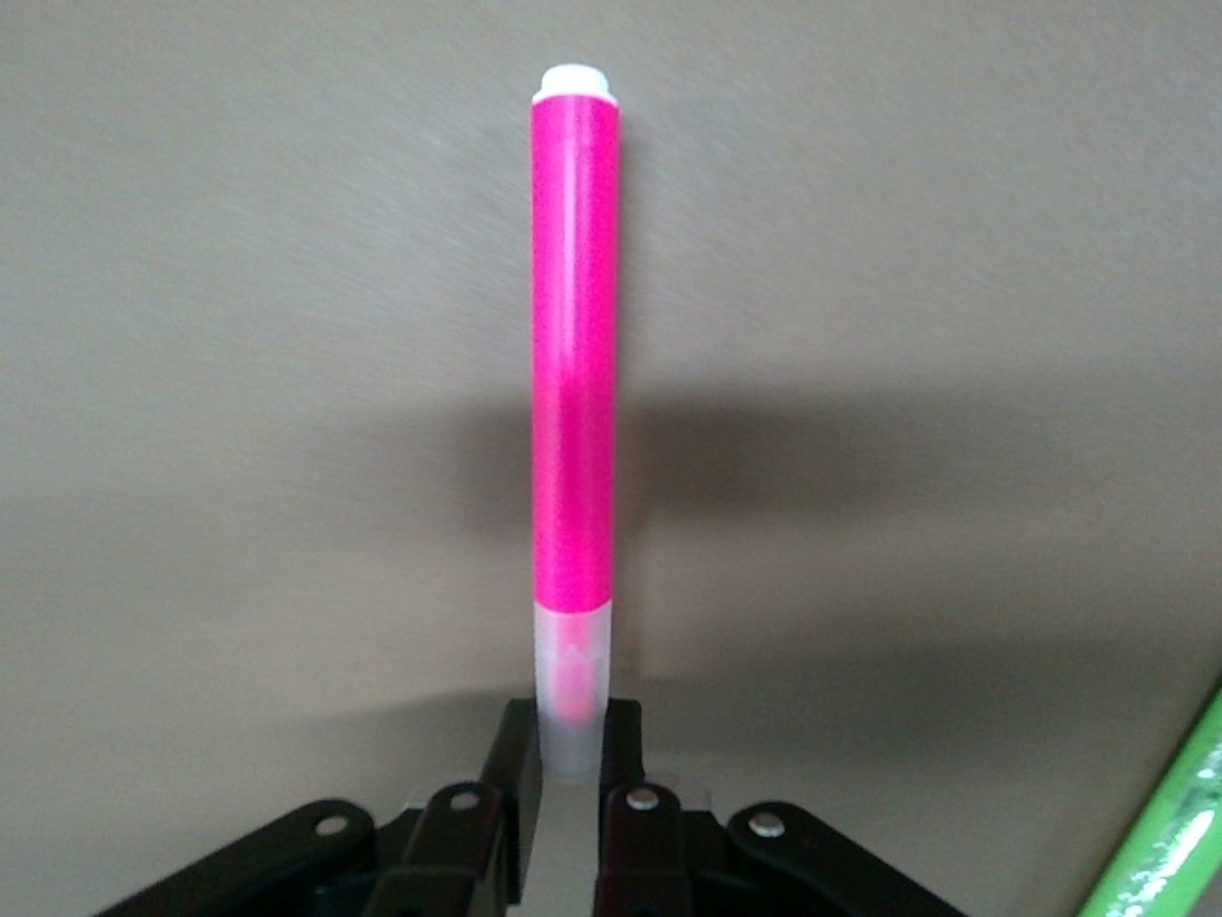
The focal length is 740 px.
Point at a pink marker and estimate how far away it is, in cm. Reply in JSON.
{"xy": [573, 384], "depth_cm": 12.7}
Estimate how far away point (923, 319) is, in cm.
14.6
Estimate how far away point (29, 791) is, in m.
0.17
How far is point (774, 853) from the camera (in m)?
0.10
